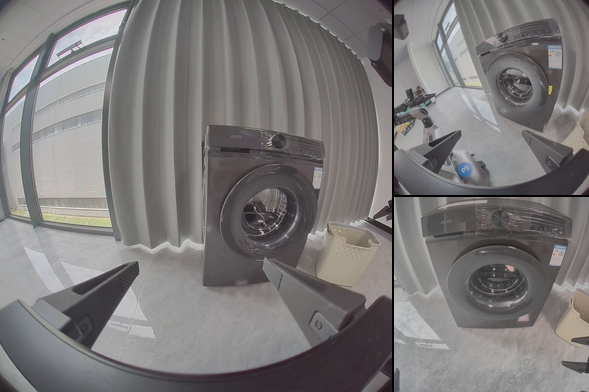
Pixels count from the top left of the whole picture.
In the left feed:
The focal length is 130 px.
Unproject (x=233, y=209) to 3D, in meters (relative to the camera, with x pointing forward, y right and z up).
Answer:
(0.517, 0.150, -0.055)

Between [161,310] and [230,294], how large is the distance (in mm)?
379

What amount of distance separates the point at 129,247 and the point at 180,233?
0.47 metres

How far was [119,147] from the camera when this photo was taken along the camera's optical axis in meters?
0.82

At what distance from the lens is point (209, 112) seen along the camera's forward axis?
812 millimetres

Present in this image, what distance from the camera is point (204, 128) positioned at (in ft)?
2.68

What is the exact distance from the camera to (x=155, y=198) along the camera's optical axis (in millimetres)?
939

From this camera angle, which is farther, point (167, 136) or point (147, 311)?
point (167, 136)

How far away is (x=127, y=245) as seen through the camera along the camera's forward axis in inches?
39.81

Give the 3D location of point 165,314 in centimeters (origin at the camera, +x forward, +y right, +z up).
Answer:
(51.0, -15.2, -58.4)

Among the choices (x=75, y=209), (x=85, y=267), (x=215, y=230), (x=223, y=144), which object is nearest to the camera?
(x=223, y=144)

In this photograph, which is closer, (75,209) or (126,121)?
(126,121)

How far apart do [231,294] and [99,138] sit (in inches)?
61.47

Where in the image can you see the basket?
(346, 252)

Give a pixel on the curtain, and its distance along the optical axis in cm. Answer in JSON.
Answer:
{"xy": [183, 128], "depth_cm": 83.3}

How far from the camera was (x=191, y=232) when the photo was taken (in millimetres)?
1064

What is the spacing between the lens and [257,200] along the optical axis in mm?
606

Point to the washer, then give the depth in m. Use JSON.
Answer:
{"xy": [260, 205], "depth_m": 0.616}

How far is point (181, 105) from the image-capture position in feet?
2.55

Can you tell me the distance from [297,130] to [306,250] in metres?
1.03

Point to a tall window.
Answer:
[65, 133]
